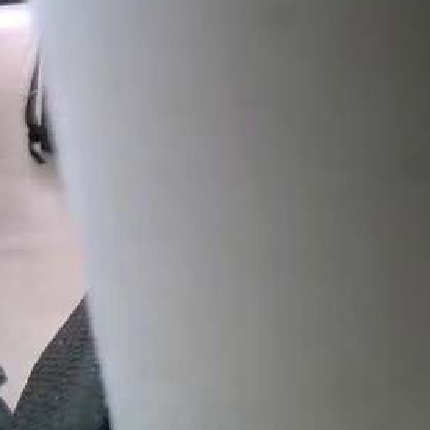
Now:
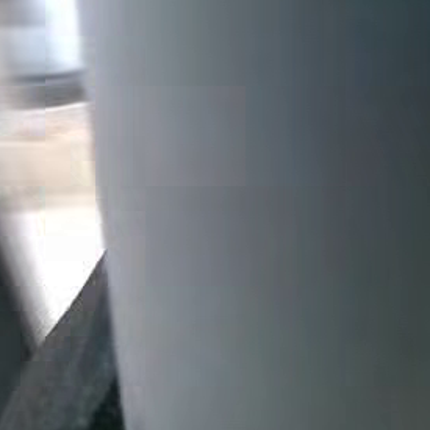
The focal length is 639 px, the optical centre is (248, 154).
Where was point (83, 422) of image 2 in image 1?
on the gripper
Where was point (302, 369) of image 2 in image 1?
out of view
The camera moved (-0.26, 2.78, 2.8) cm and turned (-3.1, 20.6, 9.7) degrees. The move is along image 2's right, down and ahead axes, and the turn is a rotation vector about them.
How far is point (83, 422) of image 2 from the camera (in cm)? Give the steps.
Match in image 1: it moves with the camera, so can't triangulate
Depth ~ 6.2 cm
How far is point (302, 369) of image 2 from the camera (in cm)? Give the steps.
Match in image 1: out of view, so can't triangulate
Depth ~ 5.1 cm
